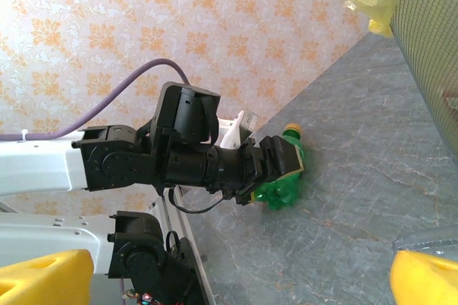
What is the lateral distance, with direction, from the gripper tips to the green bottle? Roughly is fine.

6 cm to the right.

What's the range from the camera to the green bottle? Roughly is fine.

45 cm.

